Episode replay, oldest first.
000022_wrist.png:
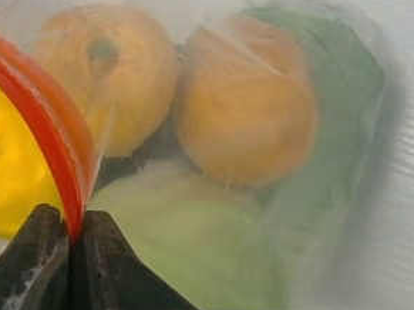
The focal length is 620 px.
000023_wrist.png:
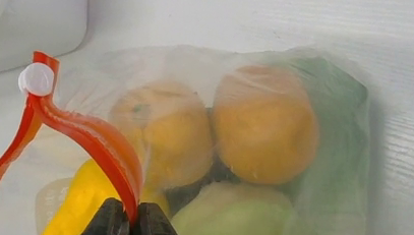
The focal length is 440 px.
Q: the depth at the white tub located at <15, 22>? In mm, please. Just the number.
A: 384
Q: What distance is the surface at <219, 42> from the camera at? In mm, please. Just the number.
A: 415
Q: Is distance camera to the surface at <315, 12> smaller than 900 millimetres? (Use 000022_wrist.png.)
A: yes
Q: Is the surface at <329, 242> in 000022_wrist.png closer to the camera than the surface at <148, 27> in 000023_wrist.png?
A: yes
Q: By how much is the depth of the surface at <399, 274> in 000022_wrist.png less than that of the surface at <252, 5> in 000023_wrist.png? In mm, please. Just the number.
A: 56
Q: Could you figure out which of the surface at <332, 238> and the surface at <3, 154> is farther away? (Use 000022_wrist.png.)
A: surface at <332, 238>
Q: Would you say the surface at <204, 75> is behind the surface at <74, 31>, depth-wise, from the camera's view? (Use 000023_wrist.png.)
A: no
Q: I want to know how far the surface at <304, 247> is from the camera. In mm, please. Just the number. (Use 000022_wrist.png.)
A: 363
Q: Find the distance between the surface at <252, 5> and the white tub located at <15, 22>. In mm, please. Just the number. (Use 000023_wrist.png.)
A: 213
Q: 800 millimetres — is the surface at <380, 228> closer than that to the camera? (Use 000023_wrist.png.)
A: yes
